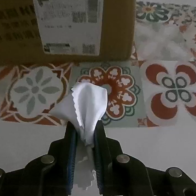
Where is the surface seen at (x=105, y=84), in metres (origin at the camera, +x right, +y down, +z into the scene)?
(0.010, -0.017, 0.214)

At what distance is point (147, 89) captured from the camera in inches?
8.11

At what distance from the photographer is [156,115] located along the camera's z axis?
0.611 feet

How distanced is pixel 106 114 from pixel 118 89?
3.7cm

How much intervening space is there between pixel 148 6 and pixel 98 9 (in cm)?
21.8

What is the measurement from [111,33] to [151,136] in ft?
0.41

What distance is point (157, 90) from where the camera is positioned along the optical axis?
0.672 feet

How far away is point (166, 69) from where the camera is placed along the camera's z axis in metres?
0.22

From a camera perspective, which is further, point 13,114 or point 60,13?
point 13,114

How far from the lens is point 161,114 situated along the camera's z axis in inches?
7.34

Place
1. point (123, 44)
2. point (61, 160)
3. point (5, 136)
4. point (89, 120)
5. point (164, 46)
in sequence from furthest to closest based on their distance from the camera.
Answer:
point (164, 46) > point (123, 44) > point (5, 136) > point (89, 120) > point (61, 160)

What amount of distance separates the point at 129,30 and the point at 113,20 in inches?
0.96

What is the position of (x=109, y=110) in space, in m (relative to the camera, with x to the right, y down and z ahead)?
(0.014, 0.014, 0.194)

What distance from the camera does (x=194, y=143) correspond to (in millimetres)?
164

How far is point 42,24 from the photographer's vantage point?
17.7 cm

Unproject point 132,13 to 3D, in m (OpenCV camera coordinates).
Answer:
(0.039, -0.090, 0.167)

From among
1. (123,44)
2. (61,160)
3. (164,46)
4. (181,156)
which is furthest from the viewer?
(164,46)

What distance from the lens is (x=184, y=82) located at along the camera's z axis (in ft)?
0.69

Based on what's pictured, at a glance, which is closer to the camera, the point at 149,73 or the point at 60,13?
the point at 60,13

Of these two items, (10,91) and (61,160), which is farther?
(10,91)

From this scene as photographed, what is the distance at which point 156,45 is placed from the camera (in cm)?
24.9

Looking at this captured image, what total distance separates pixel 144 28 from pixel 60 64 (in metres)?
0.16
